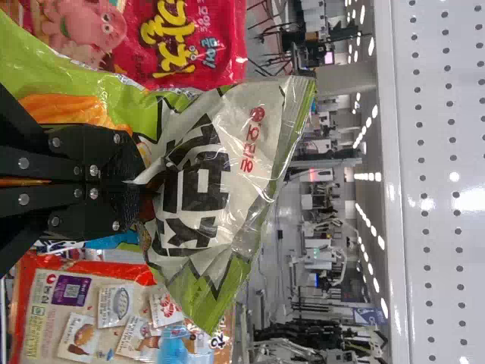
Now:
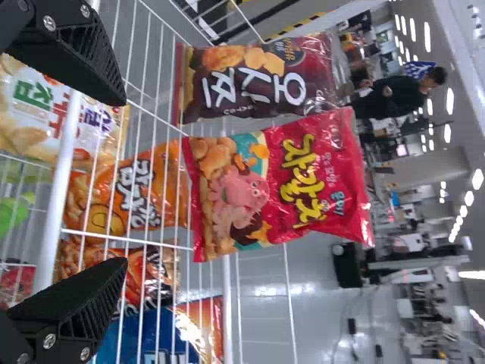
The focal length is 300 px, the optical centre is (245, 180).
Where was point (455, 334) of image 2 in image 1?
[340, 220]
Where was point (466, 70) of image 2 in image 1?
out of view
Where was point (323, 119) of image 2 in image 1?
out of view
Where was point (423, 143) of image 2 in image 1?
[350, 54]
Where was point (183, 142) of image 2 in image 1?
out of view
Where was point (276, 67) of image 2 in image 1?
out of view
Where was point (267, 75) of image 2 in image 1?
out of view
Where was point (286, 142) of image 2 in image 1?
out of view
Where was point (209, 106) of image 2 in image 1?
out of view
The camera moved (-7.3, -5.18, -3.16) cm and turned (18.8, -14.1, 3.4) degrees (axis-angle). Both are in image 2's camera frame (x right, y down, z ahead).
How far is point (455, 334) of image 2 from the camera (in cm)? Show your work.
Same point in image 1: (340, 220)
Lens distortion: small
With the camera's turn undone = (340, 220) rotated by (-18.8, 14.1, -3.4) degrees = (454, 332)
Shift in y = 332 - 334 = -2 px, too small to triangulate
Estimated depth ≈ 513.0 cm
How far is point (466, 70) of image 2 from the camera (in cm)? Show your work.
Same point in image 1: out of view, so can't triangulate
Estimated depth ≈ 33.8 cm
